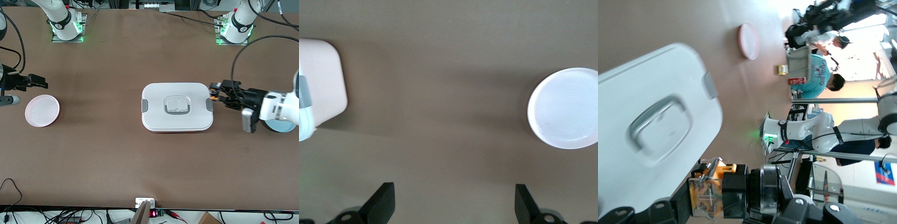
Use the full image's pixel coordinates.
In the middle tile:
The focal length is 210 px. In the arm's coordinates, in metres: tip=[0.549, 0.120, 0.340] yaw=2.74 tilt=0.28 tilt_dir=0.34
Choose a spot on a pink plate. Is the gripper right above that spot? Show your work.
Pink plate: at (573, 108)
Going straight down, the gripper lands at: (494, 95)
Error right in the picture ~ 0.178 m
Error up in the picture ~ -0.023 m
Picture right, in the arm's axes = (cos(yaw), sin(yaw)) = (cos(2.74), sin(2.74)) = (-0.920, 0.391)
Picture up, in the arm's axes = (-sin(yaw), cos(yaw)) = (-0.391, -0.920)
Move = error right * picture right + error up * picture up = 0.178 * (-0.920, 0.391) + (-0.023) * (-0.391, -0.920) = (-0.155, 0.091) m
New position = tip + move = (0.549, 0.120) + (-0.155, 0.091) = (0.394, 0.211) m
Length of the move = sqrt((-0.155)**2 + 0.091**2) = 0.180 m
Lined up (within 0.02 m)? 0.180 >= 0.02, so no
